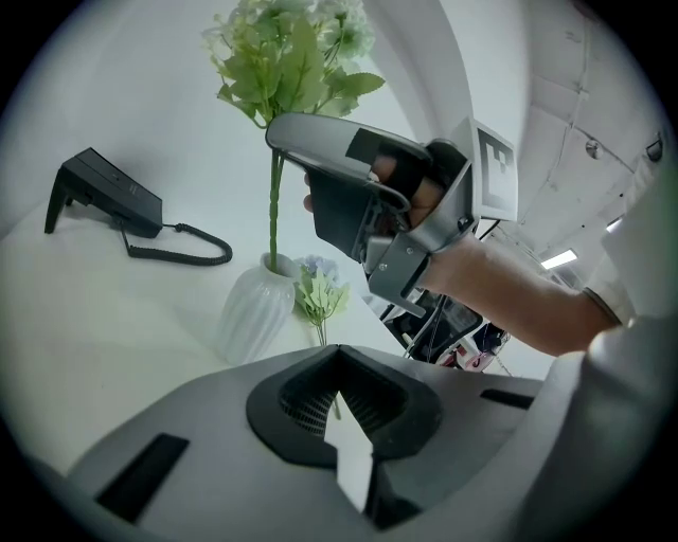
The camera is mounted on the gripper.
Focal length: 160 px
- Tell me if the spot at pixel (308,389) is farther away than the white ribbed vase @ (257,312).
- No
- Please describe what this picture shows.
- A fisheye view shows a hand operating a gripper device that holds a leafy flower stem at a vase on a white table, with a smaller flower and a black device with a cord nearby.
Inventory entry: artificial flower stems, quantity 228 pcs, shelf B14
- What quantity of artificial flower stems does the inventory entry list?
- 228 pcs
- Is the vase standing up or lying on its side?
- The vase is standing up.
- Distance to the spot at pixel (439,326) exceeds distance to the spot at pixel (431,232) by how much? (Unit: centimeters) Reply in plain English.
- The distance from the camera to the spot at pixel (439,326) exceeds that to the spot at pixel (431,232) by 98.1 centimetres.
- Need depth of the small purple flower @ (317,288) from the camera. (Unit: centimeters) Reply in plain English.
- Looking through the camera, the small purple flower @ (317,288) is about 26.4 centimetres away.
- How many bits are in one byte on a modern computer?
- Eight bits
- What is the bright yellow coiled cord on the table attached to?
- The cord is black, attached to a black device.
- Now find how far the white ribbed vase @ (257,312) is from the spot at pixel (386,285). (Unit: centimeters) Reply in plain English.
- distance from the spot at pixel (386,285) to the white ribbed vase @ (257,312) is roughly 10.5 centimetres
